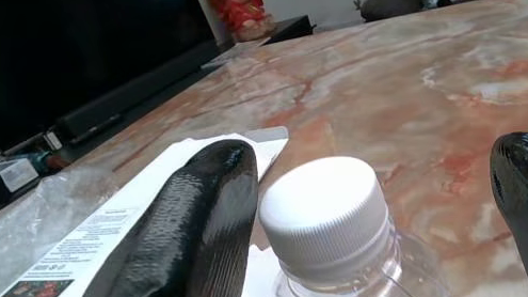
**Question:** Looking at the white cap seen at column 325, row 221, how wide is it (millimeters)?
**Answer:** Maybe 26 mm.

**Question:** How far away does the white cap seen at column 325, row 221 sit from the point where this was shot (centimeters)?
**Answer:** I'd say 9 cm.

